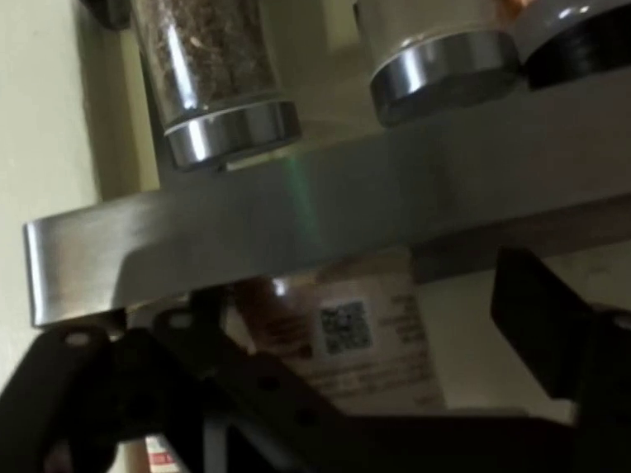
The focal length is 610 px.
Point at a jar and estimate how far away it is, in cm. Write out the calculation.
Location: (226, 110)
Opposite edges: (140, 45), (259, 12)
Size in pixels = sqrt((259 - 140)^2 + (45 - 12)^2) = 123 px
Physical size ≈ 3.9 cm
Distance from the camera = focal length * physical size / size in pixels = 610 * 3.9 / 123 = 19.3 cm
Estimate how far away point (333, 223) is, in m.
0.13
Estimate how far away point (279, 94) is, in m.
0.19
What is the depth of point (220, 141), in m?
0.18
